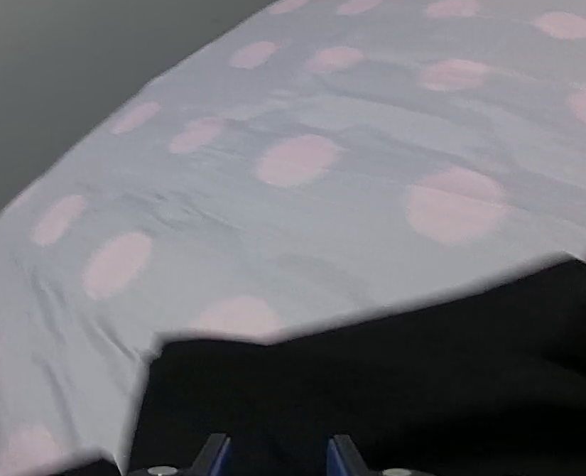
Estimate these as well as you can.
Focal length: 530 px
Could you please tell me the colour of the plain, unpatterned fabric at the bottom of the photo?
The plain fabric is black.

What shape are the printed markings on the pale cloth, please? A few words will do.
Round or oval

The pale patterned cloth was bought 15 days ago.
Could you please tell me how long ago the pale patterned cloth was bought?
The pale patterned cloth was bought 15 days ago.

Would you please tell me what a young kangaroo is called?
A young kangaroo is called a joey.

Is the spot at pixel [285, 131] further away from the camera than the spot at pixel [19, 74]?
No

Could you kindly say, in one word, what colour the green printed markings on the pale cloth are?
Pink

